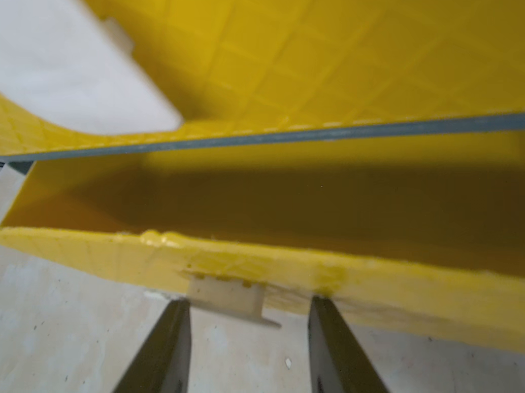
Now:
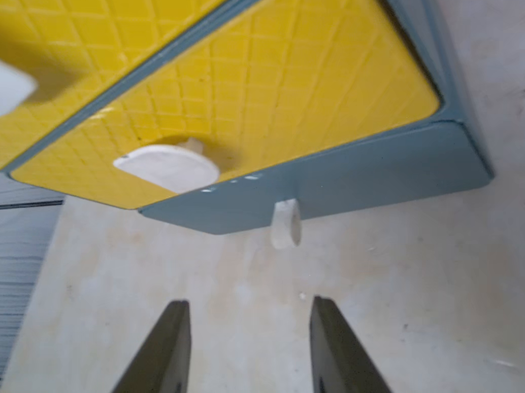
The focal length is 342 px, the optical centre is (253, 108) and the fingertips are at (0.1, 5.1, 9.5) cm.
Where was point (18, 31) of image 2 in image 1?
[183, 57]
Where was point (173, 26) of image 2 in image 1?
[382, 117]
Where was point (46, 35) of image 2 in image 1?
[216, 72]
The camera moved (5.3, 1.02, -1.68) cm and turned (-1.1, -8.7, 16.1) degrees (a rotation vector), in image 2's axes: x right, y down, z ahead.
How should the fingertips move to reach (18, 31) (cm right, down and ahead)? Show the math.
In image 1: (183, 57)
Lens distortion: small
With the camera's turn undone = (183, 57) rotated by (1.1, 8.7, -16.1) degrees = (223, 65)
Disparity in x = 223 - 18 = 205 px
Pixels from centre = 223 - 253 = -30 px
Depth = (focal length × move right - pixels from centre × move ahead) / disparity = (342 × 5.3 - (-30) × (-1.68)) / 205 = (1812.6 - 50.4) / 205 = 1762.2 / 205 = 8.6 cm
Right of the camera = (x - centre x) × depth / focal length = (18 - 253) × 8.6 / 342 = -5.9 cm
Down from the camera = (y - centre y) × depth / focal length = (31 - 108) × 8.6 / 342 = -1.9 cm
From the fingertips = (right, down, depth) - fingertips = (-5.9, -1.9, 8.6) - (0.1, 5.1, 9.5) = (-6.0, -7.0, -0.9) cm
Between the fingers? no
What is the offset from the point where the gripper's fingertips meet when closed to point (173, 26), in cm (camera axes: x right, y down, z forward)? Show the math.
In image 1: (382, 117)
Lens distortion: small
With the camera's turn undone = (382, 117) rotated by (1.1, 8.7, -16.1) degrees = (441, 65)
Disparity in x = 441 - 173 = 268 px
Pixels from centre = 441 - 253 = 188 px
Depth = (focal length × move right - pixels from centre × move ahead) / disparity = (342 × 5.3 - 188 × (-1.68)) / 268 = (1812.6 - (-315.84)) / 268 = 2128.44 / 268 = 7.9 cm
Right of the camera = (x - centre x) × depth / focal length = (173 - 253) × 7.9 / 342 = -1.8 cm
Down from the camera = (y - centre y) × depth / focal length = (26 - 108) × 7.9 / 342 = -1.9 cm
From the fingertips = (right, down, depth) - fingertips = (-1.8, -1.9, 7.9) - (0.1, 5.1, 9.5) = (-1.9, -7.0, -1.6) cm
Between the fingers? no
